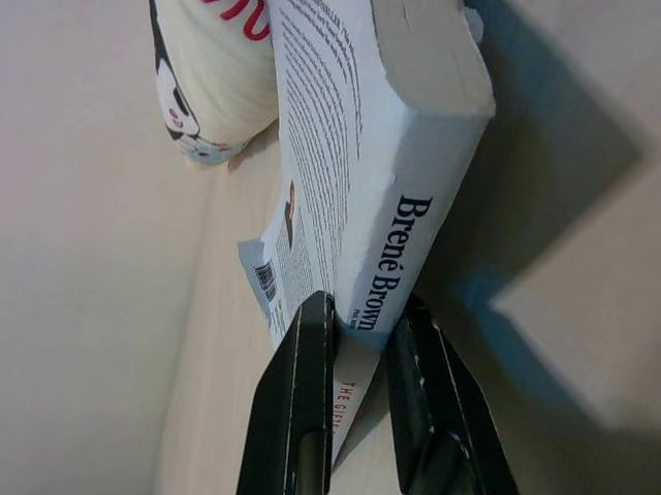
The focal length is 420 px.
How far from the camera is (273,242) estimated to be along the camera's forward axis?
0.750 ft

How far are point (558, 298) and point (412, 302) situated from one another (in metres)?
0.03

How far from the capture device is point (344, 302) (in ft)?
0.26

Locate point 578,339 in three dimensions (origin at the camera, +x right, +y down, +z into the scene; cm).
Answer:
(4.6, 1.8, 7.8)

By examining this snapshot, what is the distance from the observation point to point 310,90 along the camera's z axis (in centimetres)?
11.6

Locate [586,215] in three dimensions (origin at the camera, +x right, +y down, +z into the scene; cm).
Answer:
(4.7, -0.6, 7.8)

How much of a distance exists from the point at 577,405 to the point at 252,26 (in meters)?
0.20

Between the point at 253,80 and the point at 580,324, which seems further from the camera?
the point at 253,80

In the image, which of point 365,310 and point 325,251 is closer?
point 365,310

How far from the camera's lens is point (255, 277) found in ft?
0.85

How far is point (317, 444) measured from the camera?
0.07 m

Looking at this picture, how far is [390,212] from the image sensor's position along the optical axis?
6.4cm

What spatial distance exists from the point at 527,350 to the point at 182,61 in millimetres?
278

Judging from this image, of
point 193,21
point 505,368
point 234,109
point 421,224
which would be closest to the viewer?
point 421,224

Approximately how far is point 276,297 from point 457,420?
15.2 cm

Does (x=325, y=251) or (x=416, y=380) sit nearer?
(x=416, y=380)

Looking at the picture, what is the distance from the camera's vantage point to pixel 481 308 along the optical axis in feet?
0.32

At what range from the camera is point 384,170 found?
6.1 centimetres

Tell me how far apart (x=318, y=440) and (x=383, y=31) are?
63mm

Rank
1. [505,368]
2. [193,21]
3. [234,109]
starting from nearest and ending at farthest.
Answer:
[505,368] → [193,21] → [234,109]

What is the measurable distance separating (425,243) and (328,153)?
0.152ft

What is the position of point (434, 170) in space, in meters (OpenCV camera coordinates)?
(0.014, -0.011, 0.060)

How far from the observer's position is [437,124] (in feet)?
0.19
